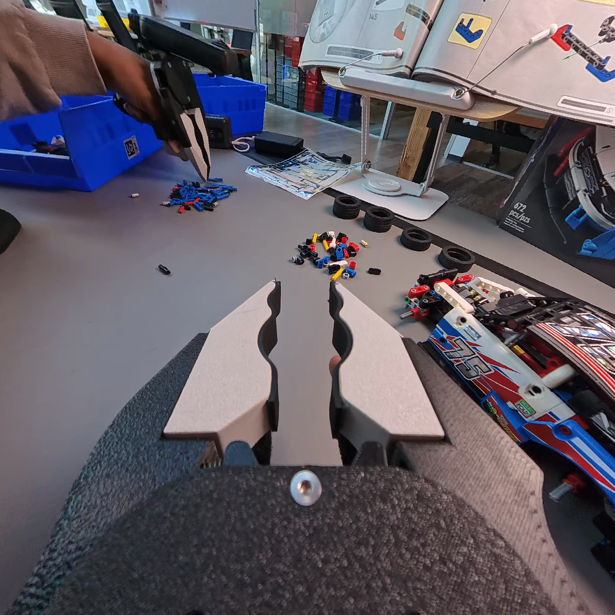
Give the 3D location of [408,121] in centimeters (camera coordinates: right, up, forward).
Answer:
(165.1, 303.8, 421.6)

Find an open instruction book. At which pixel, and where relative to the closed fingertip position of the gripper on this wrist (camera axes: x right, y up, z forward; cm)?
[466,43], offset (18.6, 29.6, 15.0)

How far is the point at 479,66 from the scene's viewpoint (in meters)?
0.30

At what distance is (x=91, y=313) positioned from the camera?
238 millimetres

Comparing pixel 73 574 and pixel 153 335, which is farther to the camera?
pixel 153 335

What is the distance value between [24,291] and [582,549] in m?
0.47

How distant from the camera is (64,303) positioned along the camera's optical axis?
0.797 feet

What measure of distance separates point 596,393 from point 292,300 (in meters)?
0.23

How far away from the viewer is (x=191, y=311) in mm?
250

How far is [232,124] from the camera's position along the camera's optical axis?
2.205 feet

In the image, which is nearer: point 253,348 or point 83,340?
point 253,348

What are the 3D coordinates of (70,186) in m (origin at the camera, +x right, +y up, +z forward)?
(-0.355, 0.182, 0.387)

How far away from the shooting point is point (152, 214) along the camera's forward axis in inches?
14.56

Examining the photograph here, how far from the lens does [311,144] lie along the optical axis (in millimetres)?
3220

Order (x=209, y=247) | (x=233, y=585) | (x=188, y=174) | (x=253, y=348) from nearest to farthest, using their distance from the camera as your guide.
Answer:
(x=233, y=585), (x=253, y=348), (x=209, y=247), (x=188, y=174)

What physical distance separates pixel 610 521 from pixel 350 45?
0.60 meters

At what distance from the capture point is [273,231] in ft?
1.21

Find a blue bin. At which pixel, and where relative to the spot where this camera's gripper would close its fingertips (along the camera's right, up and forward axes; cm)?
[100, 146], offset (-31.7, 23.1, 24.1)

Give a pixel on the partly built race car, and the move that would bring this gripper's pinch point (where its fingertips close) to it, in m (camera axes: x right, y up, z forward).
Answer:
(519, 359), offset (0.149, -0.051, 0.029)

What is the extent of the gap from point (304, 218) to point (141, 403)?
374 mm
